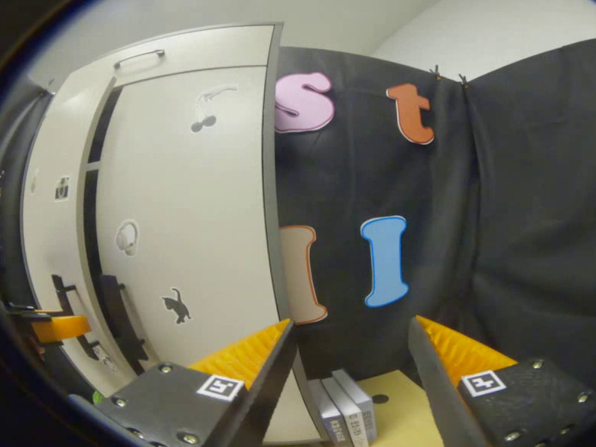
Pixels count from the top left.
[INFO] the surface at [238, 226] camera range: 295mm
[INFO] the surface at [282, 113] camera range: 619mm
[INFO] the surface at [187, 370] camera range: 79mm
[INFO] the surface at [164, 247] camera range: 279mm
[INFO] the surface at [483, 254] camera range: 653mm
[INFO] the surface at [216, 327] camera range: 285mm
